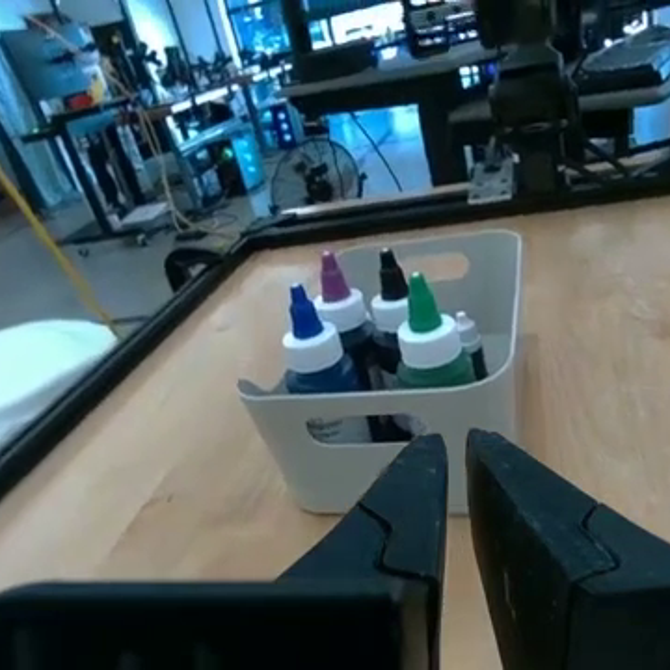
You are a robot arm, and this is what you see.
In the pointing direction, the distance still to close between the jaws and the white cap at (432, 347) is 15.0 centimeters.
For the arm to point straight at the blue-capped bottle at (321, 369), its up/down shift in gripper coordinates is 5.4 centimeters down.
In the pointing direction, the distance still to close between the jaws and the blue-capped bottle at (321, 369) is 16.7 centimeters.
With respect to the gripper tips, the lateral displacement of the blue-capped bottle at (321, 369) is 4.5 centimeters to the left.
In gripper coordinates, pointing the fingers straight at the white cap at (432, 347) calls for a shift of 0.6 centimeters to the right and 3.7 centimeters down.
